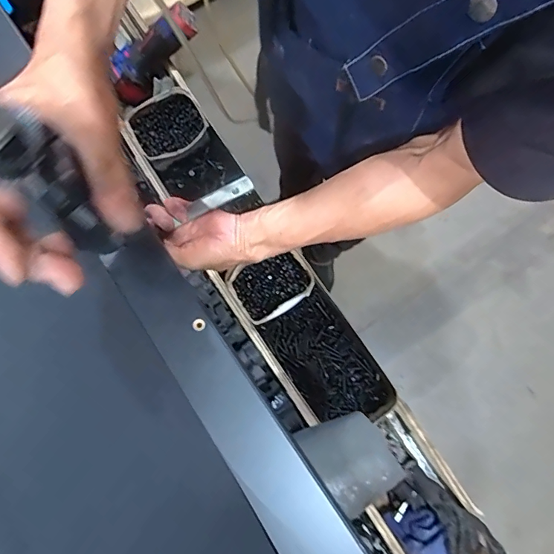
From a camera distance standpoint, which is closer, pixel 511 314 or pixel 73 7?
pixel 73 7

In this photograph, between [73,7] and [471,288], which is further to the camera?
[471,288]

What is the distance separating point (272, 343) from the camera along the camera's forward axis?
0.700 meters

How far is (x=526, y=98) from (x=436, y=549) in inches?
27.08

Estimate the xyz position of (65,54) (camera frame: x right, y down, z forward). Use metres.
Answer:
(-0.125, -0.131, 0.259)

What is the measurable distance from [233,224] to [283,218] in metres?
0.064

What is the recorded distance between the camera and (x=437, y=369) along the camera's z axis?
130.6cm

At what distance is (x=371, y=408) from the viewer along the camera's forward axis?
67.8 centimetres

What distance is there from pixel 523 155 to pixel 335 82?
25.6 cm

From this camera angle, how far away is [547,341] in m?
1.340

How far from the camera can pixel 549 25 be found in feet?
0.740

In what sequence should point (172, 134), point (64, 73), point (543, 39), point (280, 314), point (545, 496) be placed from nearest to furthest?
point (543, 39) < point (64, 73) < point (280, 314) < point (172, 134) < point (545, 496)

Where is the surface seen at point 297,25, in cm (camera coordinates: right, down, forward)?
(2.1, -25.9, 45.7)

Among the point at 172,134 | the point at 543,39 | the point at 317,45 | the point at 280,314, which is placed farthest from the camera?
the point at 172,134

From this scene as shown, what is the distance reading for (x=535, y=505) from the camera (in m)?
1.214

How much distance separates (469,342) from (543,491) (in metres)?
0.446

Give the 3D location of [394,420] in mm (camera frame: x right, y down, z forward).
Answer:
(197, 240, 731)

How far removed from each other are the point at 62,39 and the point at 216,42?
51.62 inches

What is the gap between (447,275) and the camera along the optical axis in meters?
1.358

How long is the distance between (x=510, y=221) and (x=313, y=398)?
98.3 cm

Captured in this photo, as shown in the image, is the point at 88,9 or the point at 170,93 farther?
the point at 170,93

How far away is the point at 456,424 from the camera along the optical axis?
1235 mm

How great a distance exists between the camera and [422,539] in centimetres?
68.7
